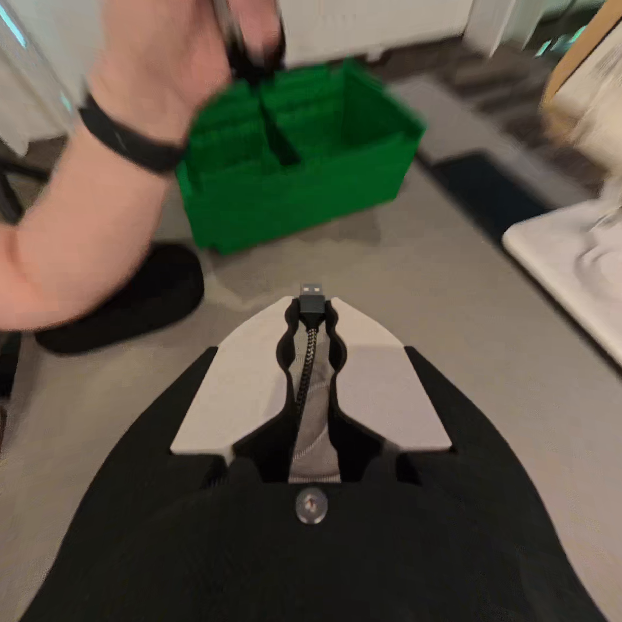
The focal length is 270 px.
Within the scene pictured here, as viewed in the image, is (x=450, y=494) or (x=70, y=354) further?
(x=70, y=354)

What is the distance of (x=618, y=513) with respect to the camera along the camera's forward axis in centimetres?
20.6

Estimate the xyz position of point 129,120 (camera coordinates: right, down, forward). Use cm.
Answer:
(-11.3, -11.9, 17.5)

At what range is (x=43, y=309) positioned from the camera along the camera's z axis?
26.8 centimetres

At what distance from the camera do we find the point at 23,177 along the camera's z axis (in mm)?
1704

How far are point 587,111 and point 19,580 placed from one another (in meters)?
0.60

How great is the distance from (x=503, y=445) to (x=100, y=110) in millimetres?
259

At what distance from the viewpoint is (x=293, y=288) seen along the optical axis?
33.3 centimetres

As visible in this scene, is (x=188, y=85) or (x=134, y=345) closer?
(x=188, y=85)

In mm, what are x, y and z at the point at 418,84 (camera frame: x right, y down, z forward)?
(230, -478, 578)

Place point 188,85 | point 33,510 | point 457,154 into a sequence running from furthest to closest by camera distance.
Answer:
1. point 457,154
2. point 33,510
3. point 188,85

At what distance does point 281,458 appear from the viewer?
234mm

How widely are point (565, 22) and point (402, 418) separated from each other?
171.43 inches

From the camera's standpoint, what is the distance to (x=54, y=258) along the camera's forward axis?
237 mm

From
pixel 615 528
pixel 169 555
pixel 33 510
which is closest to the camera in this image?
pixel 169 555

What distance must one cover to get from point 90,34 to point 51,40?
23.1 cm

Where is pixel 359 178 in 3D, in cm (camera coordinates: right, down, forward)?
(6.1, -16.2, 33.4)

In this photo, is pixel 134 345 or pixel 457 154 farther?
pixel 457 154

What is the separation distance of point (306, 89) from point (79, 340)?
17.87 inches

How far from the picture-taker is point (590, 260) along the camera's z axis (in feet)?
1.04

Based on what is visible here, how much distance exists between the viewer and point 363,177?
0.34m

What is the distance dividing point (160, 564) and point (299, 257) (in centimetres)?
33.4

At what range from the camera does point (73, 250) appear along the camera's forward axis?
0.23 m
